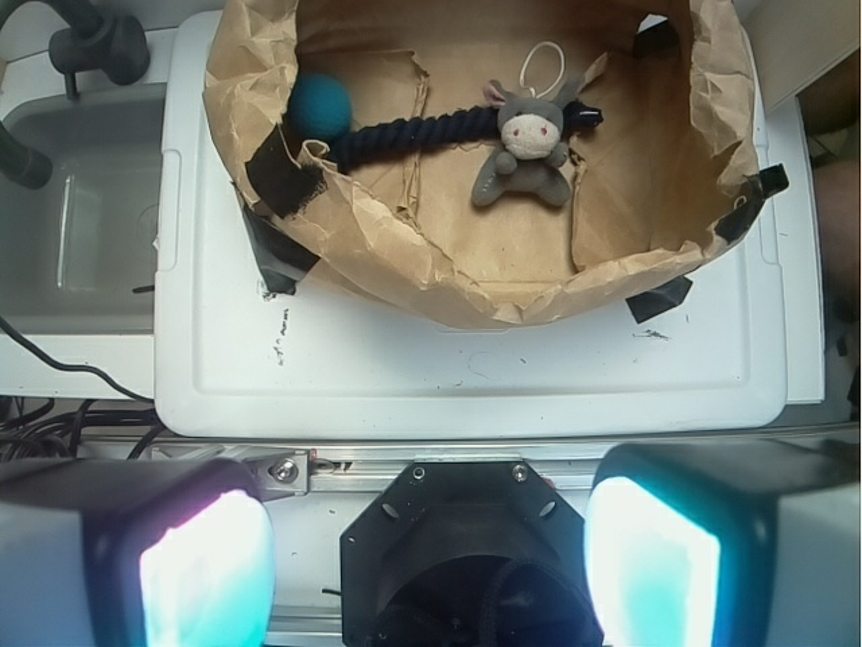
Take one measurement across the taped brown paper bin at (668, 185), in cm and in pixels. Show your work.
Physical size ≈ 22.1 cm
Edge pixels: (225, 164), (756, 164)
Size in pixels = 756 − 225 = 531 px
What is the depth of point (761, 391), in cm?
28.0
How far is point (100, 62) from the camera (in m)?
0.29
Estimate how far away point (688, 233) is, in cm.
23.5
